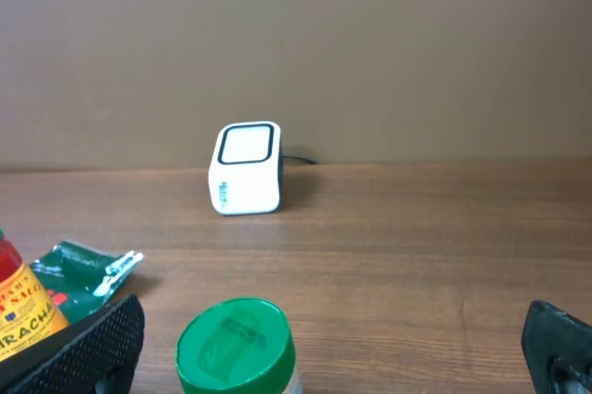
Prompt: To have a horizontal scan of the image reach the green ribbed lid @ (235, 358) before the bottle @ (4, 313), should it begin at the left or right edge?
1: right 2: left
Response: 1

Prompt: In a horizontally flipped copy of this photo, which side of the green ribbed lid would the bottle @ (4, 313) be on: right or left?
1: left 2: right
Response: 2

